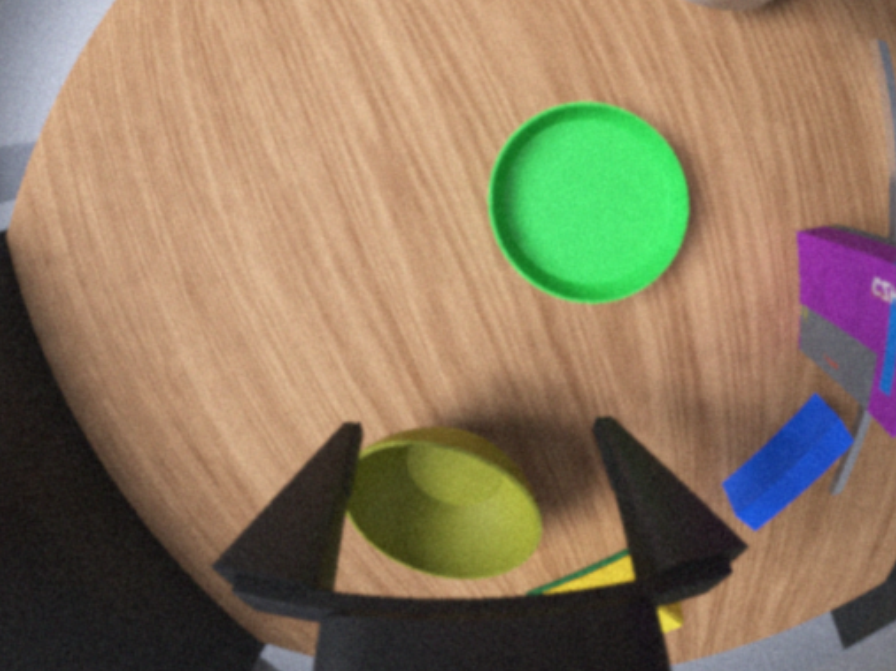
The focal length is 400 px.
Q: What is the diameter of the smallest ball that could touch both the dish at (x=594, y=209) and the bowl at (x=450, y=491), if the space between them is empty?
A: 6.3 centimeters
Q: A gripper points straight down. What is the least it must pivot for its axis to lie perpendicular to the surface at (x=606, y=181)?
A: 0 deg
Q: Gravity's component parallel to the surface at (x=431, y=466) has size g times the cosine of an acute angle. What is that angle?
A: 90 deg
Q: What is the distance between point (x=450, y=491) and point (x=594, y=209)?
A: 15.3 centimeters
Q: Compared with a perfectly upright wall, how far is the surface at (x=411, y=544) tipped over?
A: 23 deg
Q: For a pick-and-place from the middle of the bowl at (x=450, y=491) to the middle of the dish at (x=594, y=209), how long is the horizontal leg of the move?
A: 14.0 centimeters
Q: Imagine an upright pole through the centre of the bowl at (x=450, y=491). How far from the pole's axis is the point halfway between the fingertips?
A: 5.9 centimeters
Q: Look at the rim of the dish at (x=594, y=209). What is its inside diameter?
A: 7.1 centimeters
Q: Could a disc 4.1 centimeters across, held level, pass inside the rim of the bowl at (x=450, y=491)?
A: Yes
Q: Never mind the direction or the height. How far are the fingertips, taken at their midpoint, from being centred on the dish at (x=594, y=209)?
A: 8.1 centimeters
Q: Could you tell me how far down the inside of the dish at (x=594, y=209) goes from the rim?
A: 1.1 centimeters
